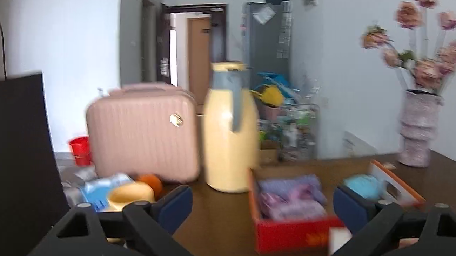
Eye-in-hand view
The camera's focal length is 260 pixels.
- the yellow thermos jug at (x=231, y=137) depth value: 0.606 m.
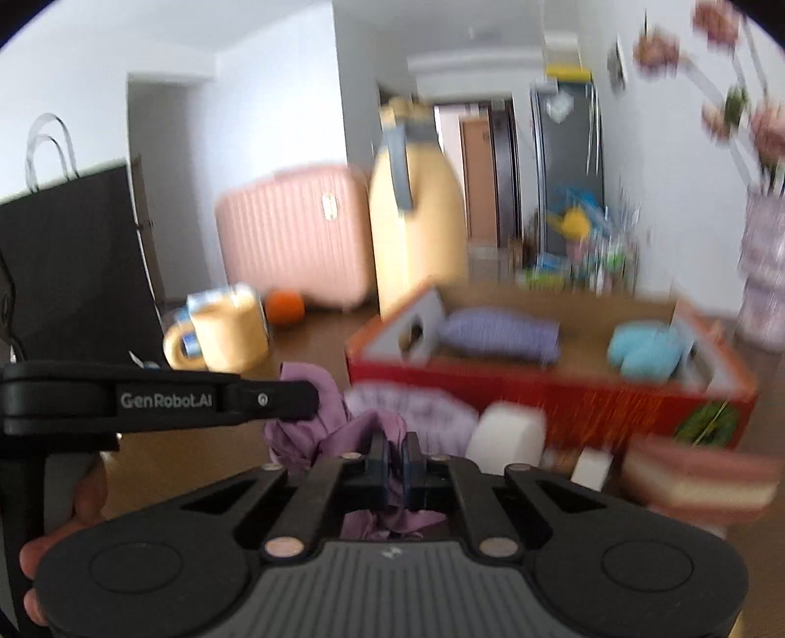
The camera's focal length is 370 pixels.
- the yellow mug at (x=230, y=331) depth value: 0.429 m.
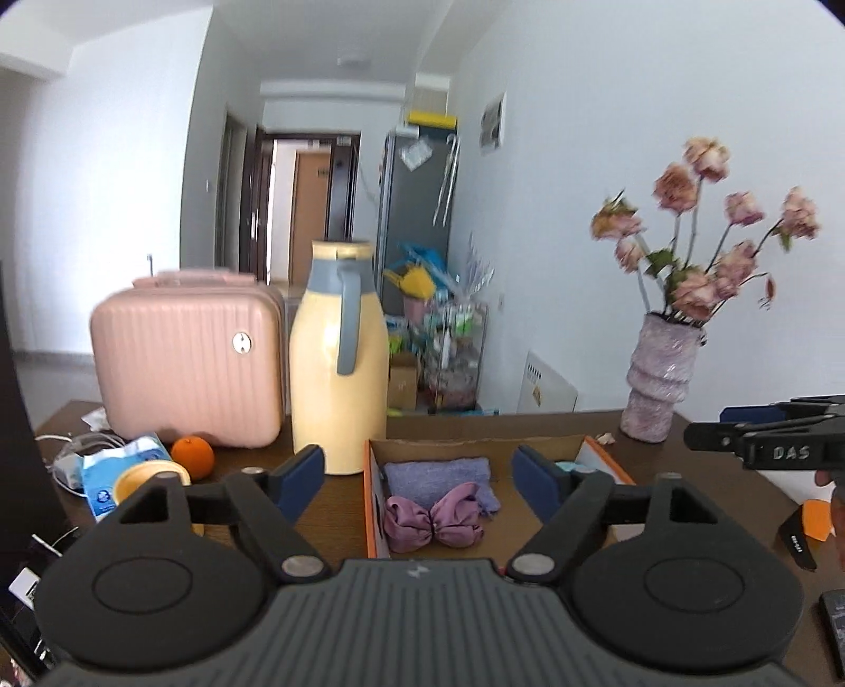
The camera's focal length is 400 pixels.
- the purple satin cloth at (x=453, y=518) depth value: 0.409 m.
